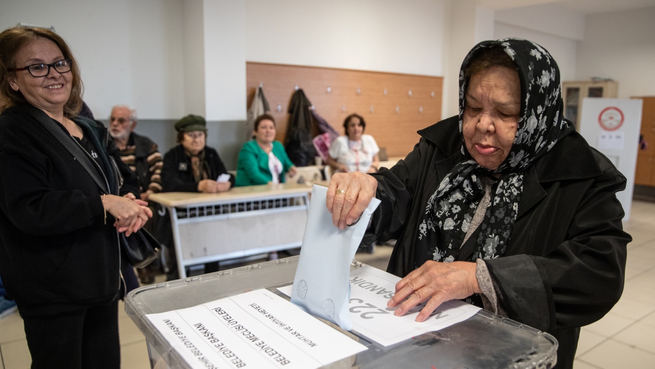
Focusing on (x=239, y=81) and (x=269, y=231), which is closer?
(x=269, y=231)

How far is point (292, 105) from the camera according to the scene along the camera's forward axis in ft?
19.1

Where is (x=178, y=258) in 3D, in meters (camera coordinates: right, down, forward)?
(-1.07, 0.54, 3.38)

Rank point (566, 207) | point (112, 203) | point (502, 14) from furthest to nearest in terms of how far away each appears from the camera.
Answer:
1. point (502, 14)
2. point (112, 203)
3. point (566, 207)

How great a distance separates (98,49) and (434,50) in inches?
193

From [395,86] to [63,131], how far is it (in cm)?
590

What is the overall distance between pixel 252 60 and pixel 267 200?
2297 millimetres

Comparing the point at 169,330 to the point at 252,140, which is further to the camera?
the point at 252,140

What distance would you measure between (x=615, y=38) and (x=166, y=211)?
9.50 metres

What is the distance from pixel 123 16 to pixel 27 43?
3635mm

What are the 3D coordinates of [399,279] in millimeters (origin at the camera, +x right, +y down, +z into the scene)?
(157, 206, 1022)

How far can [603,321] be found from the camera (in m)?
3.26

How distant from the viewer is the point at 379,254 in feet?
15.9

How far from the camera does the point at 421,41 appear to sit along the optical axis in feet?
23.8

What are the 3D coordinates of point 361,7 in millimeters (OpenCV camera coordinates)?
(468, -2436, 6455)

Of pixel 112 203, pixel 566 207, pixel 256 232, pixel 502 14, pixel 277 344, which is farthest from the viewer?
pixel 502 14

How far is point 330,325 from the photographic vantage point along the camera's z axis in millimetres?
801

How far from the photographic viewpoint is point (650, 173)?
825cm

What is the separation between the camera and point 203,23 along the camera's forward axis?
4795 mm

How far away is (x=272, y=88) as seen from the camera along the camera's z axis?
223 inches

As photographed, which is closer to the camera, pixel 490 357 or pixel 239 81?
pixel 490 357

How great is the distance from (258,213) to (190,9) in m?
2.62

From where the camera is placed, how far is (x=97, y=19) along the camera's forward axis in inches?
184
